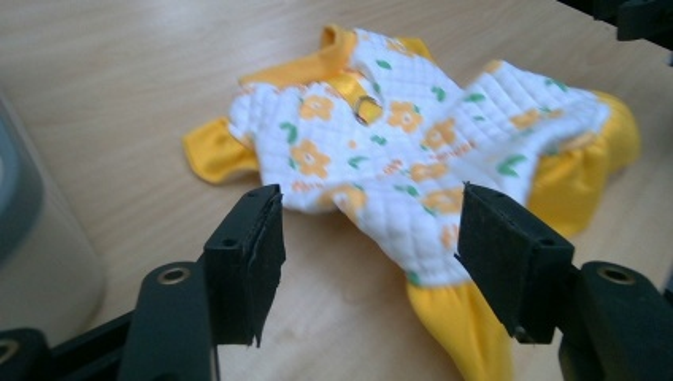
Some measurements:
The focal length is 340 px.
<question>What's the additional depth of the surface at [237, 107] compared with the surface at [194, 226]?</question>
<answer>3.7 cm farther.</answer>
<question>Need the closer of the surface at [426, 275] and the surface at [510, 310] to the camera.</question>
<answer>It's the surface at [510, 310].</answer>
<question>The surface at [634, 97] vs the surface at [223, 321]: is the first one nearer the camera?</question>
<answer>Nope.</answer>
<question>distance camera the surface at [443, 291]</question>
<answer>It's roughly 16.3 cm from the lens.</answer>
